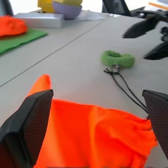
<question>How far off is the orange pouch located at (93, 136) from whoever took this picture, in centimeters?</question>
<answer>I'd say 16.2 centimeters.</answer>
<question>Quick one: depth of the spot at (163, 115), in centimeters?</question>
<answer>Estimated at 7.7 centimeters.</answer>
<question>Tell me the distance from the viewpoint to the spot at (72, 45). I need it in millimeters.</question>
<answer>394 millimeters, roughly.</answer>
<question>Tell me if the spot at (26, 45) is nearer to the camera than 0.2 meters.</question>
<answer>No.</answer>
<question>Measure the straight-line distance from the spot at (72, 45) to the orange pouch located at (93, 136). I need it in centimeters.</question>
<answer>roughly 29.1 centimeters</answer>
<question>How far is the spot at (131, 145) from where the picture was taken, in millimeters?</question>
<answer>Depth: 152 millimeters.</answer>
